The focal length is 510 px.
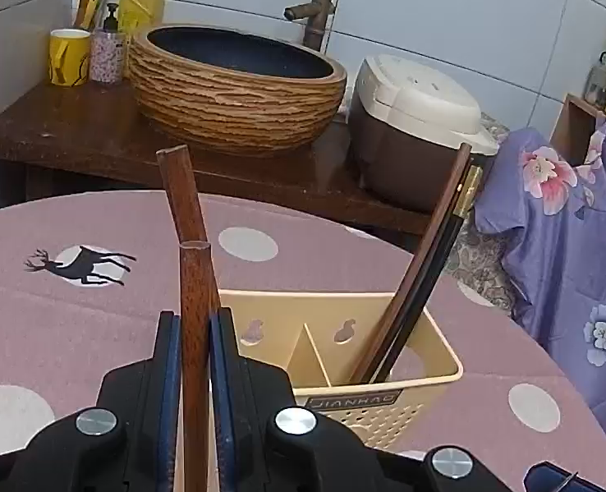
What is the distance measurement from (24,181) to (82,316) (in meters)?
0.522

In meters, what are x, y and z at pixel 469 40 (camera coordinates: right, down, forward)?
(0.427, -0.480, 1.116)

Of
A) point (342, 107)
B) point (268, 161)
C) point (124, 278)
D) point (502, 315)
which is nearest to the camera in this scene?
point (124, 278)

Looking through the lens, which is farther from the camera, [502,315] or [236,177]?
[236,177]

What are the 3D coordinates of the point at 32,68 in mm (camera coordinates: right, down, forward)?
(-508, -338, 818)

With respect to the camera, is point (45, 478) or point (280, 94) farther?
point (280, 94)

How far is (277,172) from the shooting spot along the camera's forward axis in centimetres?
78.2

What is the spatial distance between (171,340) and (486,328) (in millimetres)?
546

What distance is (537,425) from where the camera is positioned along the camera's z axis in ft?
1.515

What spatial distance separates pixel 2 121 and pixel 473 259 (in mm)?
835

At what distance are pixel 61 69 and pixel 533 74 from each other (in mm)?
1142

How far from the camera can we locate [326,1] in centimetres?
95.1

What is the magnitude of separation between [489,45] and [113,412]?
127.2 cm

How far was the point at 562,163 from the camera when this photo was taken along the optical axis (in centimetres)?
83.3

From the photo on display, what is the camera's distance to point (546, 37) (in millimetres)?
1124

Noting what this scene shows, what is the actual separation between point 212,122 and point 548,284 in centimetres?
63.4

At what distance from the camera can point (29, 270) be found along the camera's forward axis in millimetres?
443

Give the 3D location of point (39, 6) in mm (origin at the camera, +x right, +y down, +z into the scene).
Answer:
(-478, -449, 770)

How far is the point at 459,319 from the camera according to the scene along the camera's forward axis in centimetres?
58.5

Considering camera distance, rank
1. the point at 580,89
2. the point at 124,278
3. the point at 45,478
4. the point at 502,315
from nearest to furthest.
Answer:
1. the point at 45,478
2. the point at 124,278
3. the point at 502,315
4. the point at 580,89

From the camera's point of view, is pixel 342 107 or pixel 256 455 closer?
pixel 256 455

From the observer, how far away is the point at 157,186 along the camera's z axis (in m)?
0.715

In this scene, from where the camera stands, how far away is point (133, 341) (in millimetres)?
418
